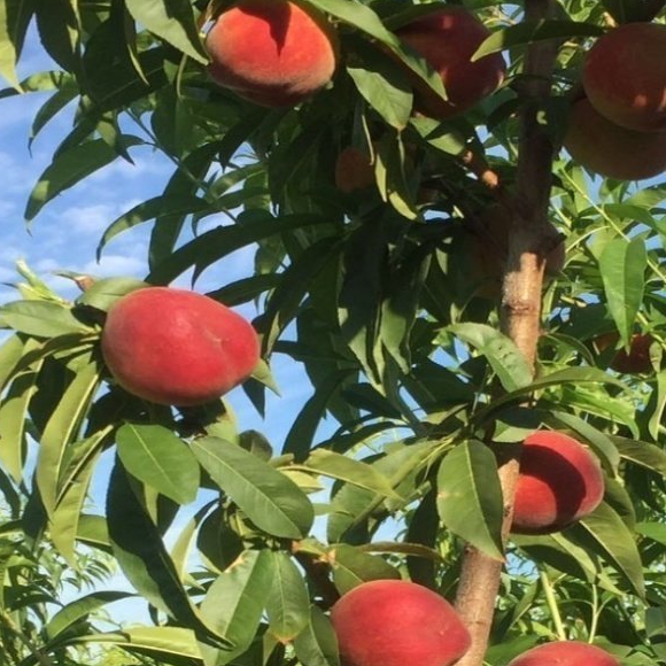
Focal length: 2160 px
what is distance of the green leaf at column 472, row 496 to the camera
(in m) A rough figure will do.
Its depth is about 1.09 meters.

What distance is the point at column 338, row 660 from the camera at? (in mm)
Depth: 1057 millimeters.

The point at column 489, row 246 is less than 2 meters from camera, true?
Yes.

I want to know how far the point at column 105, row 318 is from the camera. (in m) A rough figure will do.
I'd estimate 1.05 meters.

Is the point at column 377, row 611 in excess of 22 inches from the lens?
Yes.

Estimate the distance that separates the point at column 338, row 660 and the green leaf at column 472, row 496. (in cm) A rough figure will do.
I'd say 11 centimeters.

